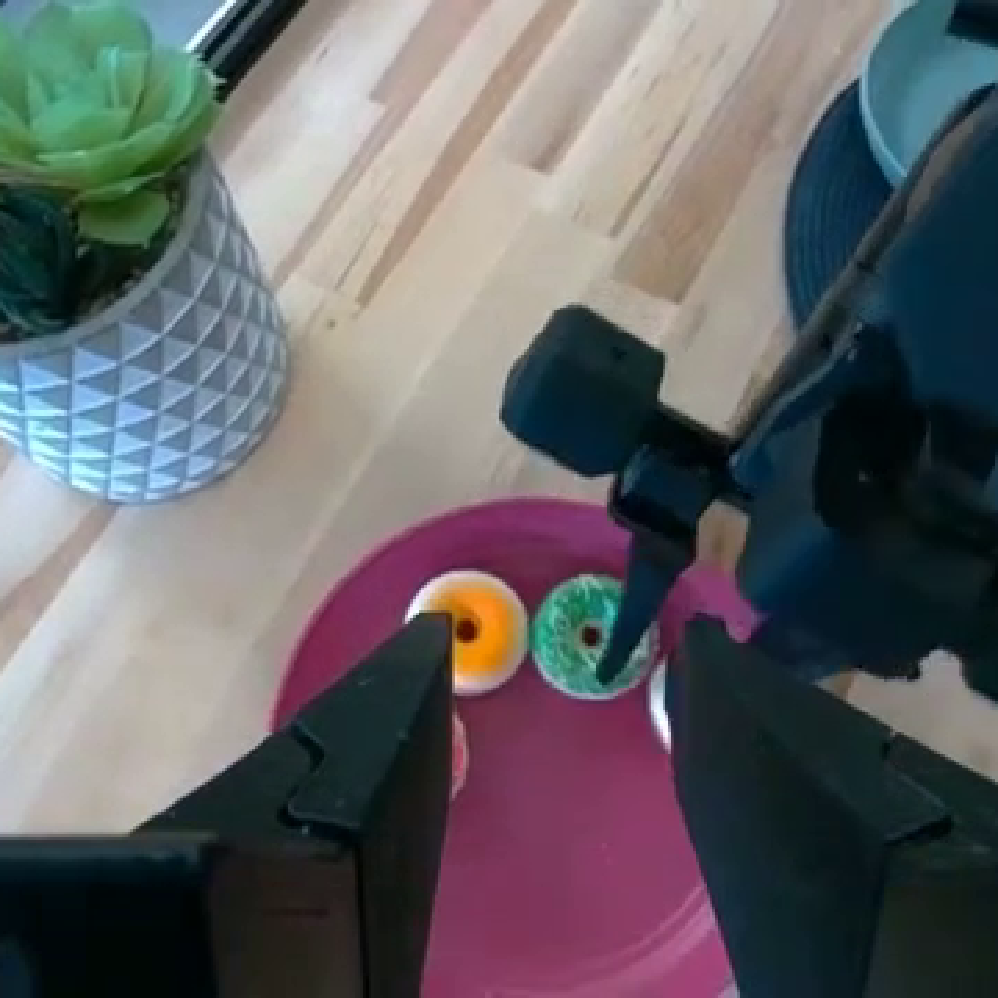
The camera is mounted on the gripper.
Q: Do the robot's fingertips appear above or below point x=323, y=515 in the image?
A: In the image, the robot's fingertips are below point x=323, y=515.
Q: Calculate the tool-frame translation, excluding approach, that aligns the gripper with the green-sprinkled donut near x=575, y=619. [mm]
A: Move 22 mm right and 109 mm down.
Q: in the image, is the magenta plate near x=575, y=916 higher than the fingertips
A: No.
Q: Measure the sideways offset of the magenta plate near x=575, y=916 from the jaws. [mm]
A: Roughly 20 mm right.
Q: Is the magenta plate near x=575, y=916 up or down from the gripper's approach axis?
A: Move down.
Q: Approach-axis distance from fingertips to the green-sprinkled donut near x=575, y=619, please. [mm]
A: Still 226 mm.
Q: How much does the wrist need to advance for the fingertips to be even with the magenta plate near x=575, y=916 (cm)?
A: 16.1 cm from the fingertips.
